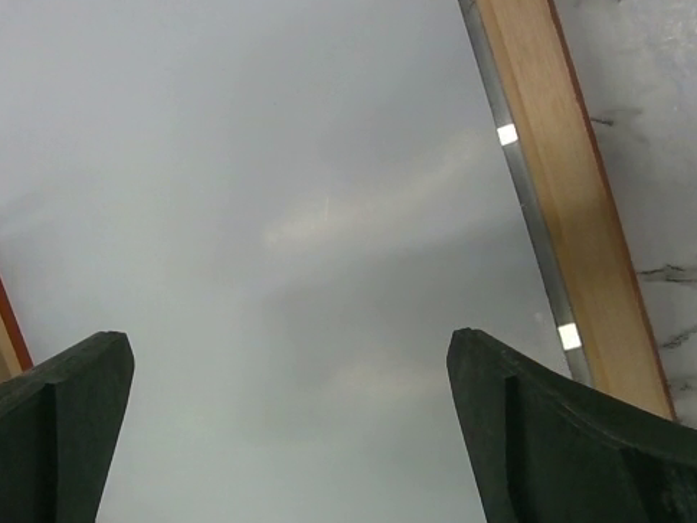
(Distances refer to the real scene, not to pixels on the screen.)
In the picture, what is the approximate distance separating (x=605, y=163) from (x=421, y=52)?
2.76 inches

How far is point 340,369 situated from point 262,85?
0.121m

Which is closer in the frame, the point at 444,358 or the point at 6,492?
the point at 6,492

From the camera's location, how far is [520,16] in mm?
170

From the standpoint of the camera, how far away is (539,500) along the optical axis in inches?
3.76

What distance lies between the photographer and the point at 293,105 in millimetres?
223

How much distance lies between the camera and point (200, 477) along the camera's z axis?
294 millimetres

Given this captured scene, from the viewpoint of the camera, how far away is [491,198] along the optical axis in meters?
0.196

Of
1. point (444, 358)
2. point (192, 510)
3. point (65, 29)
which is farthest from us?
point (192, 510)

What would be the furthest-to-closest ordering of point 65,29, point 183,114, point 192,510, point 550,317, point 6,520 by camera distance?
1. point 192,510
2. point 65,29
3. point 183,114
4. point 550,317
5. point 6,520

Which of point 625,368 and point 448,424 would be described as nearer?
point 625,368

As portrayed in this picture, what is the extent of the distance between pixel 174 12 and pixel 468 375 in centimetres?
19.7

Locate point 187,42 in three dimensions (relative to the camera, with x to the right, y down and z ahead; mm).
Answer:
(-69, -94, 239)

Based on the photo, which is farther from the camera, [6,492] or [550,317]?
[550,317]

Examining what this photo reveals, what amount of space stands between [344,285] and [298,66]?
0.087 m

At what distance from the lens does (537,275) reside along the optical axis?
19.5cm

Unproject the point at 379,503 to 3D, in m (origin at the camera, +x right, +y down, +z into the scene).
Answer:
(0.013, 0.106, 0.246)

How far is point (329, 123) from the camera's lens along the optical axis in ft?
0.712

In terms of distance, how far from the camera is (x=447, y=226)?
0.206 metres

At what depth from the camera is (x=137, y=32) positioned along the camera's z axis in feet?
0.818

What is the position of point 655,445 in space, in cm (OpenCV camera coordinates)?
(3.9, 2.4, 7.4)

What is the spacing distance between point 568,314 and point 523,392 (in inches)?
3.93

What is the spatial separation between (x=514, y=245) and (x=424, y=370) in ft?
0.200
